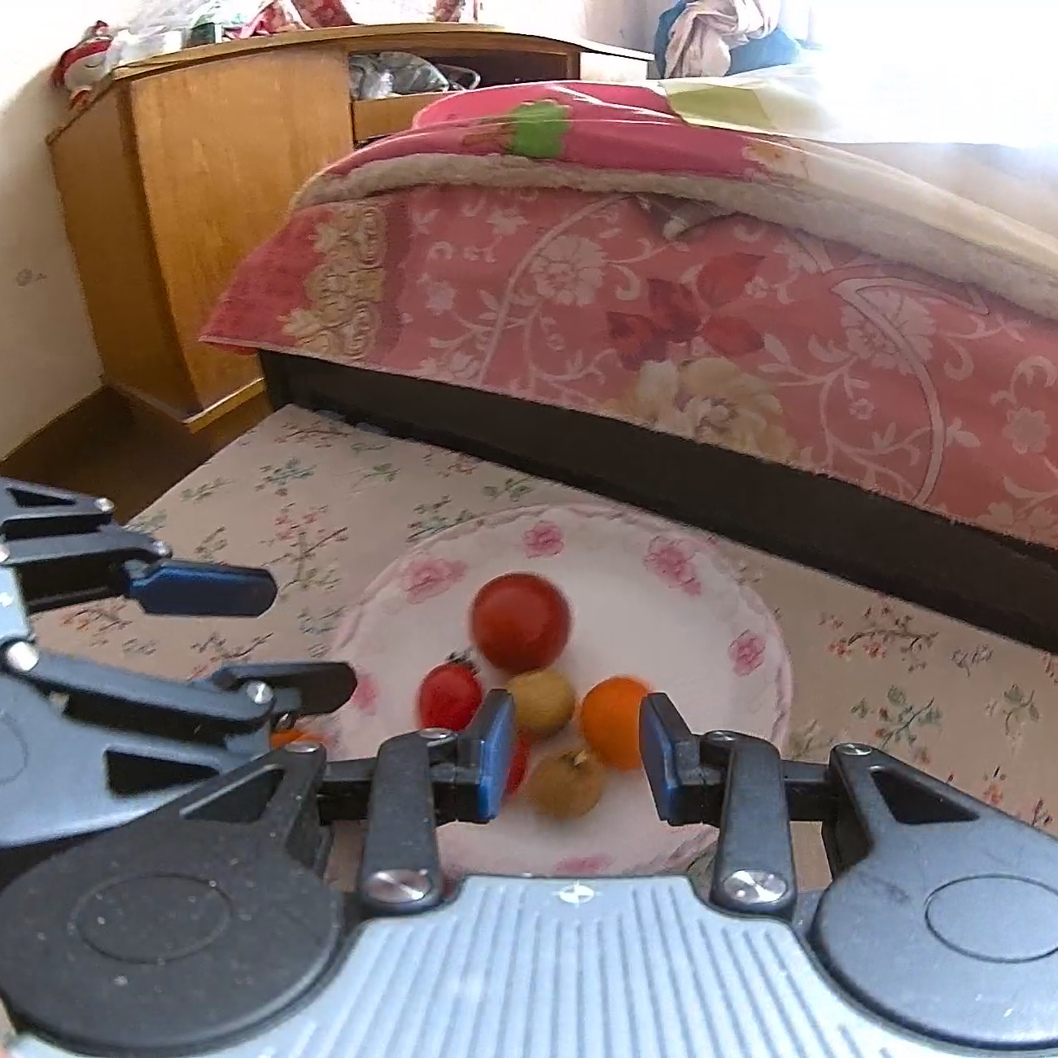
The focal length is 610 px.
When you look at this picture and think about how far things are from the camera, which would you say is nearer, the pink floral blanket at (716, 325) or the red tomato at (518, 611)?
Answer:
the red tomato
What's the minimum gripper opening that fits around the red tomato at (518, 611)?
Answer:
about 4.0 cm
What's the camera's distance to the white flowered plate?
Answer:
about 26.9 cm
